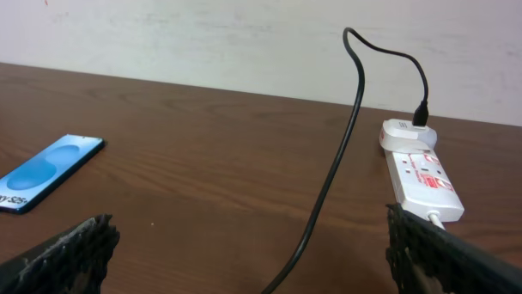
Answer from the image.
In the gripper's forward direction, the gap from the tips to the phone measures 0.21 m.
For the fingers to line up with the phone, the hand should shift 0.27 m left.
